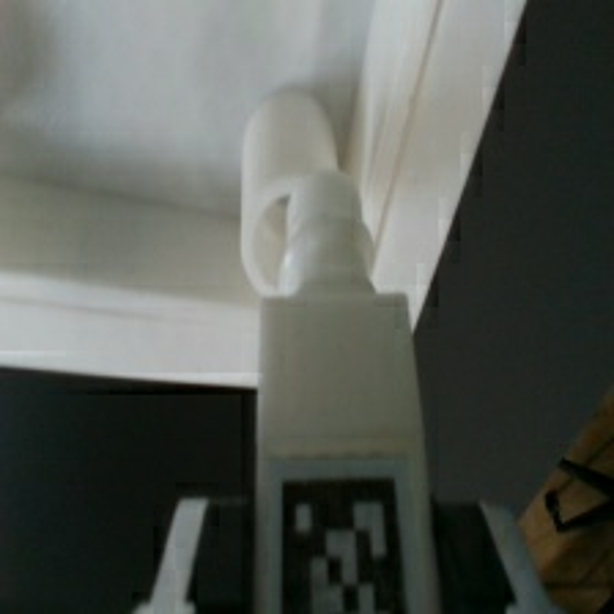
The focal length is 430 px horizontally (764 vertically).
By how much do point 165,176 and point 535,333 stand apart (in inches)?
6.93

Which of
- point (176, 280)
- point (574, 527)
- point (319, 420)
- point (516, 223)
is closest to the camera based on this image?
point (319, 420)

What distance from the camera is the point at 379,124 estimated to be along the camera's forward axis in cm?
12.7

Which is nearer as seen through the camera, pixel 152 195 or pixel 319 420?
pixel 319 420

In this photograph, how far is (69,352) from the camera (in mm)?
150

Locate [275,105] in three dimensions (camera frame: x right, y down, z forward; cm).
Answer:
(-1.2, -3.6, 14.1)

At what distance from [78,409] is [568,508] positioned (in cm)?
159.9

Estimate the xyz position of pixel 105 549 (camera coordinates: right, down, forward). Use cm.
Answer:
(-13.1, 8.8, 27.6)

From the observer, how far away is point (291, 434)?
0.073 metres

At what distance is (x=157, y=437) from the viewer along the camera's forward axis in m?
0.226

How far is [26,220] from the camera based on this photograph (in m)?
0.143

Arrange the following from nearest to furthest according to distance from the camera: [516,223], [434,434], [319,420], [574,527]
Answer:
[319,420]
[516,223]
[434,434]
[574,527]

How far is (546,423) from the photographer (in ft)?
0.824

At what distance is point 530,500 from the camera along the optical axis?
29.2 cm

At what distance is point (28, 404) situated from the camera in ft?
0.676

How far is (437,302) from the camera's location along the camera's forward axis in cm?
20.0

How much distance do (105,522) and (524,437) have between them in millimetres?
251

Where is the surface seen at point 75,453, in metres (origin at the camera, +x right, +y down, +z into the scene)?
(-0.123, 0.044, 0.227)

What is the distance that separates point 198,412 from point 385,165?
133 millimetres

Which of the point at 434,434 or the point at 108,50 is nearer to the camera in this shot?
the point at 108,50

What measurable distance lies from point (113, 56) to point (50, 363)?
0.064m

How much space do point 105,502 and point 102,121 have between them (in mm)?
154

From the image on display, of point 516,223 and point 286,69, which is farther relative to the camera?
point 516,223
